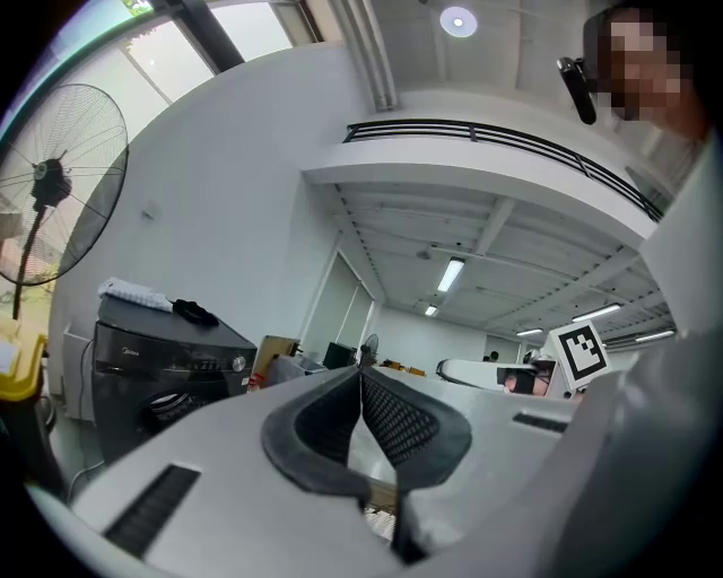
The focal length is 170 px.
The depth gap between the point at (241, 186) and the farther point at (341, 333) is 2.97m.
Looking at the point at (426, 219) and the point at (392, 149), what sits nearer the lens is the point at (392, 149).
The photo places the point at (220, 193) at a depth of 0.94m.
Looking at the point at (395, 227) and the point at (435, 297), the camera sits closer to the point at (395, 227).
